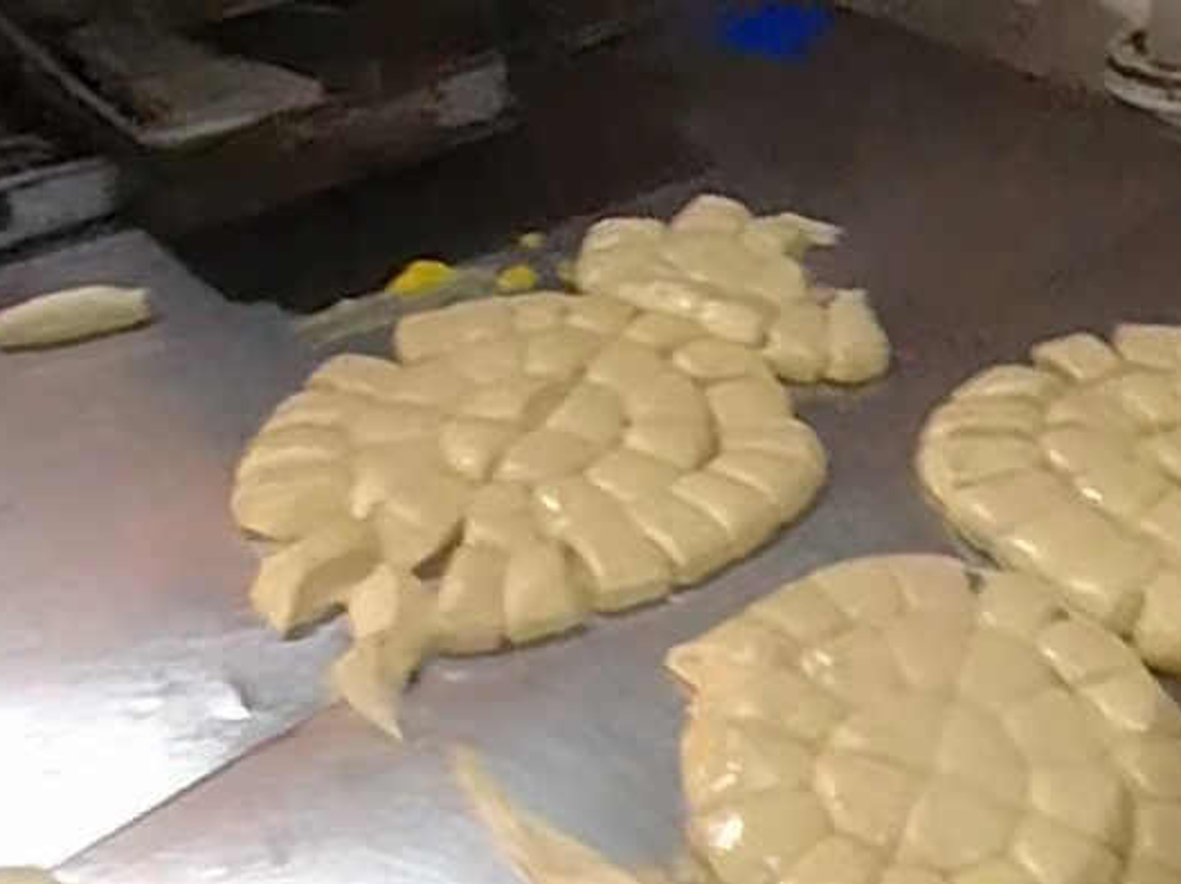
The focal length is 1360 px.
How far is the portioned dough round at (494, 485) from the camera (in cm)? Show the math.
Edge pixels: (252, 604), (761, 348)
True size ~ 35.5 cm
Size in pixels = sqrt((761 - 252)**2 + (604 - 348)**2) = 570 px
Distance from the camera = focal length * true size / size in pixels = 1360 * 35.5 / 570 = 84.7 cm
